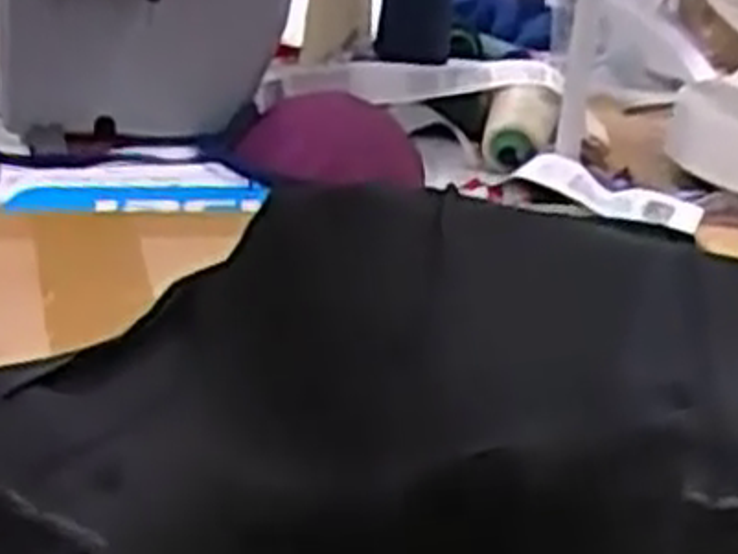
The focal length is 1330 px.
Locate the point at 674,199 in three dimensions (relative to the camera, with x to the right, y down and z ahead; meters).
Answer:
(0.182, -0.046, 0.788)

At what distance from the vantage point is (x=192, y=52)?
33.60 inches

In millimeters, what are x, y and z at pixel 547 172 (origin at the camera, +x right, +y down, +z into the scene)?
(111, -65, 826)

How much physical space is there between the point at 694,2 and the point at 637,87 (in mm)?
243

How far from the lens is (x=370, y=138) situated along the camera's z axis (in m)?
0.893

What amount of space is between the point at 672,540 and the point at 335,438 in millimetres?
199

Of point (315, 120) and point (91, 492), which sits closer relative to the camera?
point (91, 492)

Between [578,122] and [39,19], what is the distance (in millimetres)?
363

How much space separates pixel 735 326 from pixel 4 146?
1.871ft

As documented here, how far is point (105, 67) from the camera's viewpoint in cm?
85.1

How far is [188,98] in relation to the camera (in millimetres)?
871

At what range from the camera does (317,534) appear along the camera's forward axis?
0.366 meters

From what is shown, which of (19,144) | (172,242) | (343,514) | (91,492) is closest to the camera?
(343,514)

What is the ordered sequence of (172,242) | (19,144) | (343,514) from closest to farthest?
(343,514) → (172,242) → (19,144)

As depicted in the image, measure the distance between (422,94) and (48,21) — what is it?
25.6cm

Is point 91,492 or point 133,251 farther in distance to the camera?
point 133,251

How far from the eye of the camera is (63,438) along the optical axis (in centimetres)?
53.1

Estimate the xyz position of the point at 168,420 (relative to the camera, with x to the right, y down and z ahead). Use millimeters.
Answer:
(-79, 56, 528)

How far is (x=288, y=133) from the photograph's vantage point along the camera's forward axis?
2.950 ft

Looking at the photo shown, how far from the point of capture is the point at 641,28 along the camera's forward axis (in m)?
1.123

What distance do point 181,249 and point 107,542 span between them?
28.1cm

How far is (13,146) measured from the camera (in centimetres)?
87.3
